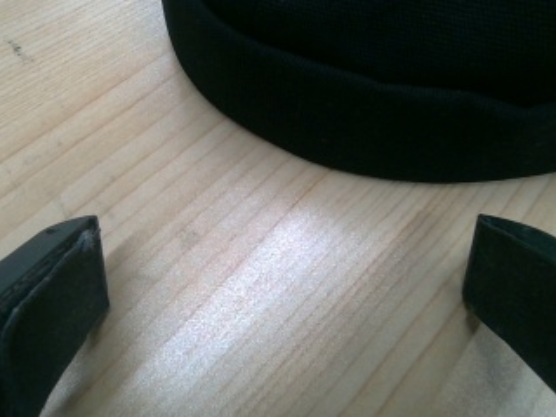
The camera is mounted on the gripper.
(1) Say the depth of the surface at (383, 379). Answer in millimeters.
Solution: Close to 100 mm.
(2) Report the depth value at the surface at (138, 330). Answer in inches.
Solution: 4.0 in or so.
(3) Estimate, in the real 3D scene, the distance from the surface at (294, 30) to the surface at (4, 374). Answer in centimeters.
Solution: Roughly 9.9 cm in a straight line.
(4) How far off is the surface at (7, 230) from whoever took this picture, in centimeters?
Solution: Maybe 11.0 cm.
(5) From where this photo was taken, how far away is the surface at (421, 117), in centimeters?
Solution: Maybe 10.9 cm.
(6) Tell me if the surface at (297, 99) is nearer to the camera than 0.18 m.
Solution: Yes.
